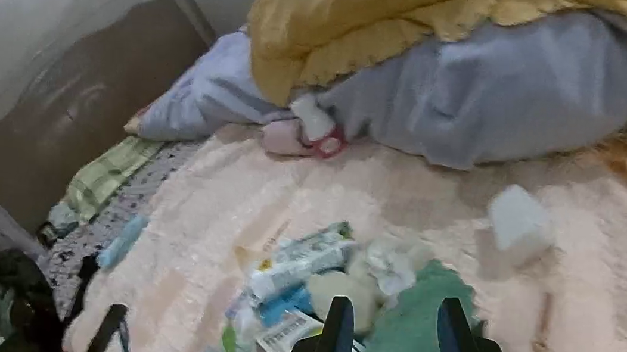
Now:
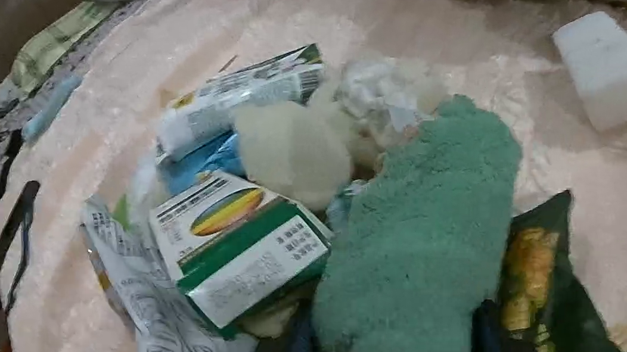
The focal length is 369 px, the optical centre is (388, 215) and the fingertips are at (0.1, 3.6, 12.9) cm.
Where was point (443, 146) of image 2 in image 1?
[426, 294]
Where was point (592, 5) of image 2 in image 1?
[527, 163]
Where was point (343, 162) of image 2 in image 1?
[372, 306]
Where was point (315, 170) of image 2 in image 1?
[357, 313]
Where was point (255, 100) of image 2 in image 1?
[315, 268]
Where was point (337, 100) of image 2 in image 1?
[364, 268]
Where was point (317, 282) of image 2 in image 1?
out of view
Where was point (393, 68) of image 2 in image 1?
[396, 243]
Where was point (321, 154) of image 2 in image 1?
[360, 303]
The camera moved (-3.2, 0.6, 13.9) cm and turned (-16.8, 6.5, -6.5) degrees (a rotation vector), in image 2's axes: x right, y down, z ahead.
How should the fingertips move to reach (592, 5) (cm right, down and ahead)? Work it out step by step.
Same point in image 1: (527, 163)
Lens distortion: too large to triangulate
Estimated depth ~ 19.5 cm
Right of the camera ~ 14.2 cm
Down from the camera ~ -14.6 cm
From the fingertips = (right, down, depth) - fingertips = (14.2, -14.6, 19.5) - (0.1, 3.6, 12.9) = (14.1, -18.2, 6.6) cm
Would the fingertips close on that exact spot? no
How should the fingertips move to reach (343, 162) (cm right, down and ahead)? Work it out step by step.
Same point in image 1: (372, 306)
Lens distortion: too large to triangulate
Estimated depth ~ 16.3 cm
Right of the camera = (x - centre x) * depth / focal length = (343 - 388) * 16.3 / 369 = -2.0 cm
Down from the camera = (y - centre y) * depth / focal length = (162 - 215) * 16.3 / 369 = -2.3 cm
From the fingertips = (right, down, depth) - fingertips = (-2.0, -2.3, 16.3) - (0.1, 3.6, 12.9) = (-2.1, -5.9, 3.4) cm
Would the fingertips close on that exact spot? no
